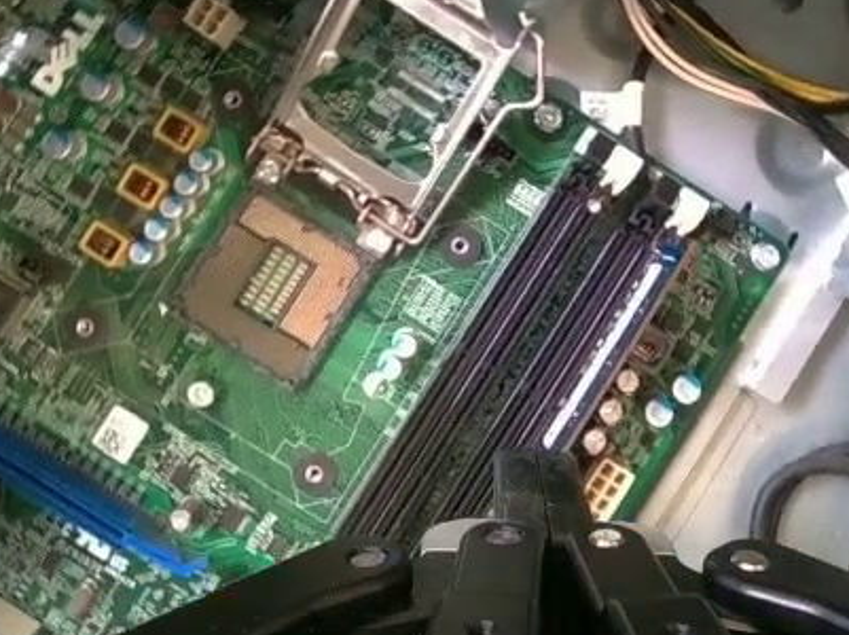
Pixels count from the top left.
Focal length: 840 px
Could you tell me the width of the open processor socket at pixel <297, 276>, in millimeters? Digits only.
41
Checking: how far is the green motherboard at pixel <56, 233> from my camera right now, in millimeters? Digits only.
231
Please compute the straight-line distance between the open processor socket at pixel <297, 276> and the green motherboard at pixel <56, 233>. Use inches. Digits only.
2.7
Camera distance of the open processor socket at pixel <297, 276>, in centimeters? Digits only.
23.1
